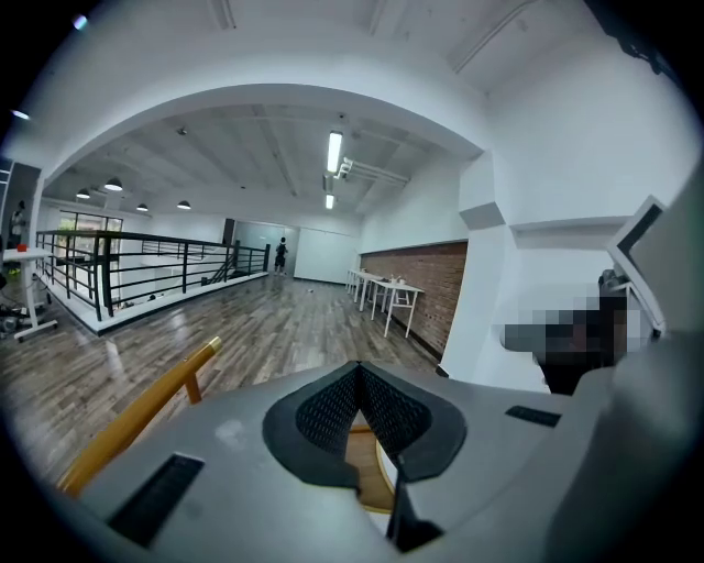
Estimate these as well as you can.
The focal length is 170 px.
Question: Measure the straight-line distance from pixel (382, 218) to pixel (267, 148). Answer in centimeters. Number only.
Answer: 322.9

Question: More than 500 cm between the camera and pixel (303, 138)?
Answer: No

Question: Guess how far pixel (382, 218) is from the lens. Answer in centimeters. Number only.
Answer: 416.8

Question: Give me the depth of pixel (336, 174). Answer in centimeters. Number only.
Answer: 312.7

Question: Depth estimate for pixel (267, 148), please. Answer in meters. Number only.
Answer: 2.906

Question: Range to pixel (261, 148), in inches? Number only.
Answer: 114.0

